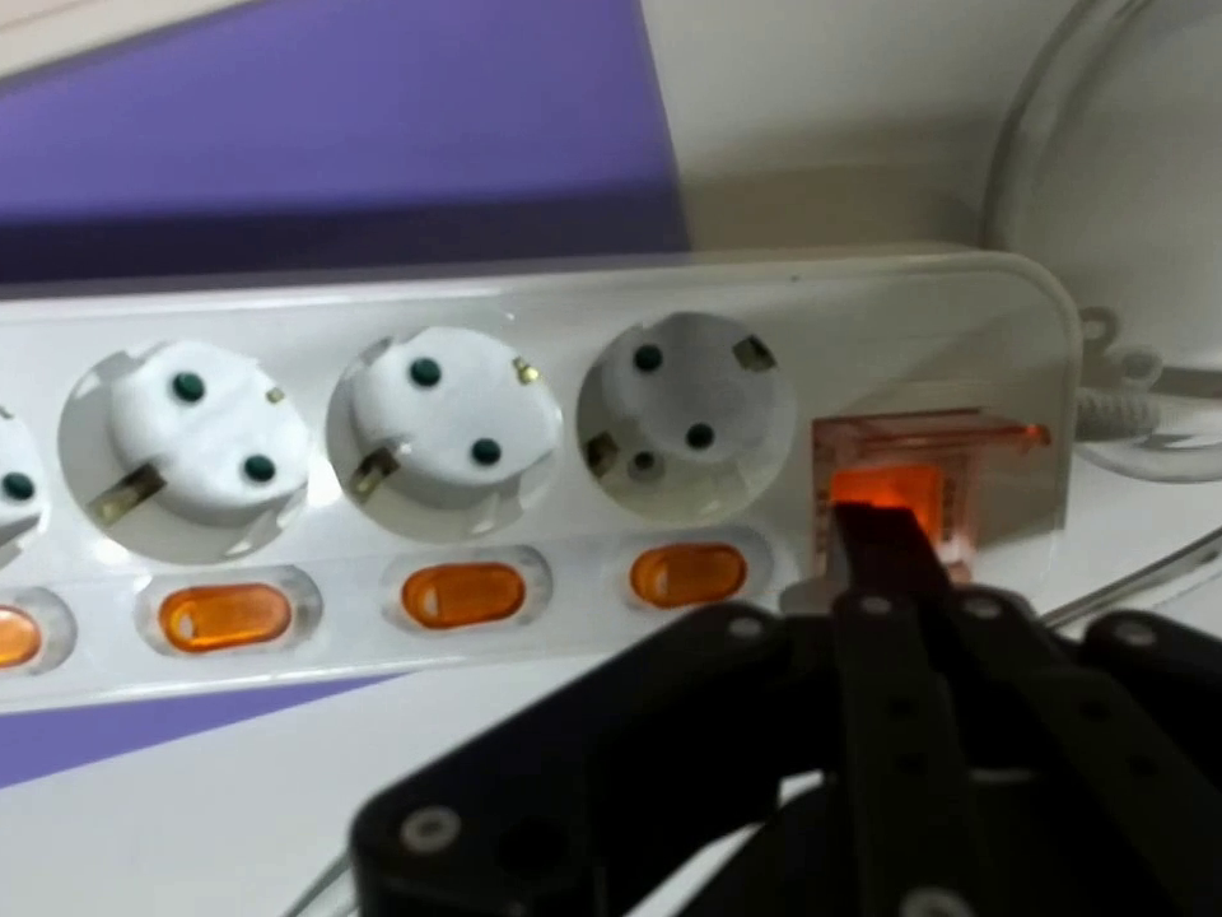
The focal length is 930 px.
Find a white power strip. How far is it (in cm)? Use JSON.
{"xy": [892, 335], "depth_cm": 16.9}
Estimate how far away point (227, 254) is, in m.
0.18
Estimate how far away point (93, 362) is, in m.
0.15
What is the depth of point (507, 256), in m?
0.19
